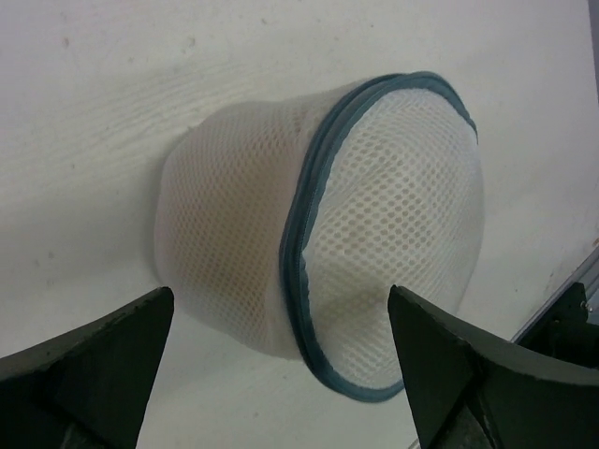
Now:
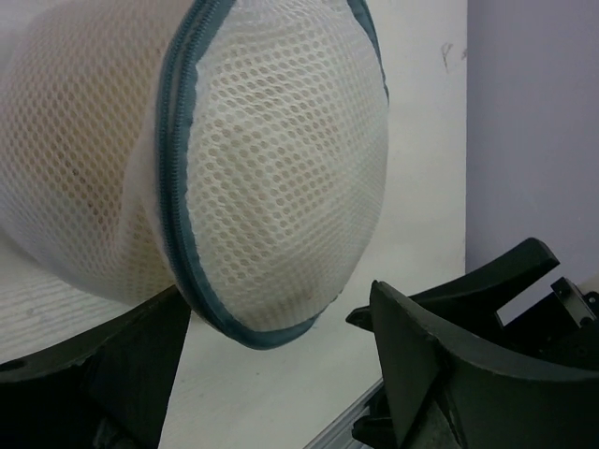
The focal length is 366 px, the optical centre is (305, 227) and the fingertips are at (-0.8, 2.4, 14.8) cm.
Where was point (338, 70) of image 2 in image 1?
[417, 179]
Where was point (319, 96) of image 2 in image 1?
[404, 211]
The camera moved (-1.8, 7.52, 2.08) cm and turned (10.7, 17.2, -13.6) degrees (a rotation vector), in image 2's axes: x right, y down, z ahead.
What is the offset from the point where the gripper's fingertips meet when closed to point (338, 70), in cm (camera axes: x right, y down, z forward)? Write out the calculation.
Match in image 1: (417, 179)
Lens distortion: small
Corrected for the turn = (417, 179) rotated by (-10.7, -17.2, 13.6) degrees = (304, 262)
Disparity in y = 262 - 70 = 192 px
Pixels from centre = 262 - 227 = 35 px
Depth = (focal length · move down - pixels from centre · move ahead) / disparity = (366 · 7.52 - 35 · 2.08) / 192 = (2752.32 - 72.8) / 192 = 2679.52 / 192 = 14.0 cm
Right of the camera = (x - centre x) · depth / focal length = (338 - 305) · 14.0 / 366 = 1.3 cm
Down from the camera = (y - centre y) · depth / focal length = (70 - 227) · 14.0 / 366 = -6.0 cm
From the fingertips = (right, down, depth) - fingertips = (1.3, -6.0, 14.0) - (-0.8, 2.4, 14.8) = (2.1, -8.4, -0.8) cm
Between the fingers? no
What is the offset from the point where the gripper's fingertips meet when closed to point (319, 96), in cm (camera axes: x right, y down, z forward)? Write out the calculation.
Match in image 1: (404, 211)
Lens distortion: small
Corrected for the turn = (404, 211) rotated by (-10.7, -17.2, 13.6) degrees = (286, 289)
Disparity in y = 289 - 96 = 193 px
Pixels from centre = 289 - 227 = 62 px
Depth = (focal length · move down - pixels from centre · move ahead) / disparity = (366 · 7.52 - 62 · 2.08) / 193 = (2752.32 - 128.96) / 193 = 2623.36 / 193 = 13.6 cm
Right of the camera = (x - centre x) · depth / focal length = (319 - 305) · 13.6 / 366 = 0.5 cm
Down from the camera = (y - centre y) · depth / focal length = (96 - 227) · 13.6 / 366 = -4.9 cm
From the fingertips = (right, down, depth) - fingertips = (0.5, -4.9, 13.6) - (-0.8, 2.4, 14.8) = (1.3, -7.3, -1.2) cm
Between the fingers? no
